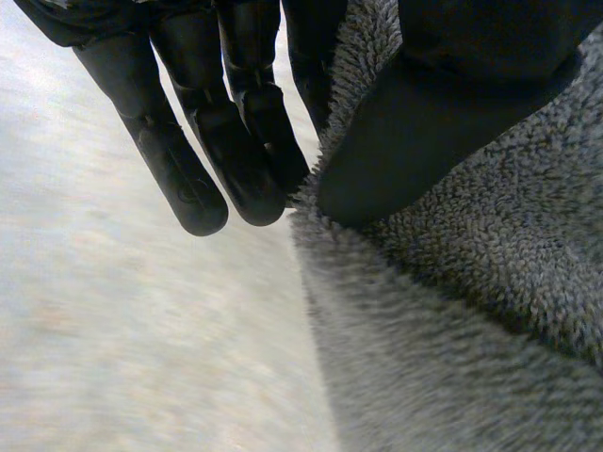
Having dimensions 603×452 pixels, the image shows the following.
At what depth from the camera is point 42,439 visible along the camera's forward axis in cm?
42.0

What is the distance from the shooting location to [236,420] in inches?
19.46

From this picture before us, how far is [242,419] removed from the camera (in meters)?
0.497

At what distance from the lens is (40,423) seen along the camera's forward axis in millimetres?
425

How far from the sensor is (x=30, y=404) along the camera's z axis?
42.7 cm

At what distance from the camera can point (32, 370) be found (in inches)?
17.13
